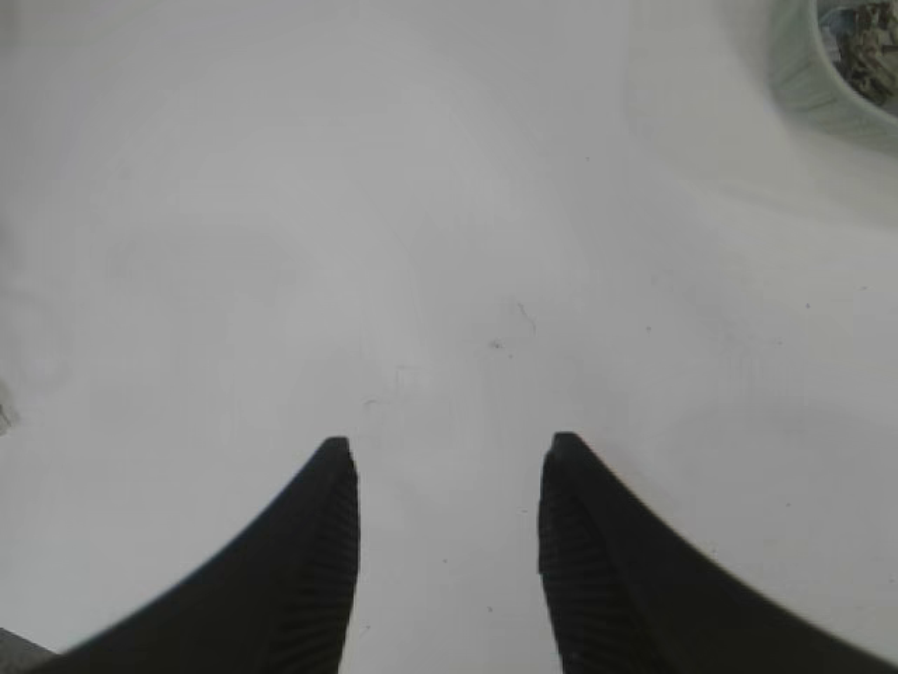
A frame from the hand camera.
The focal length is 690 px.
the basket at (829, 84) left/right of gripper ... right
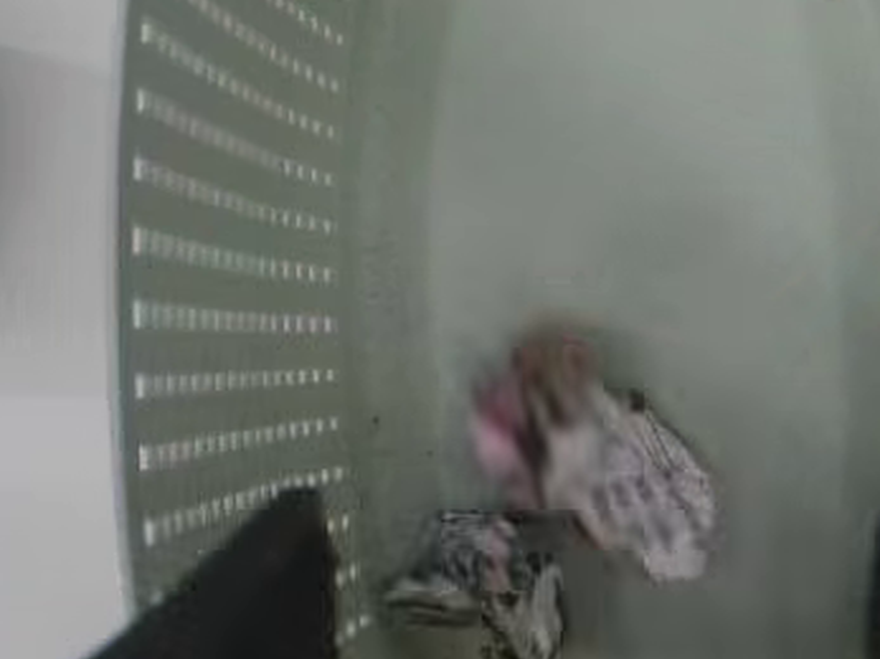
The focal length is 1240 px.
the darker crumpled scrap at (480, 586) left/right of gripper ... left
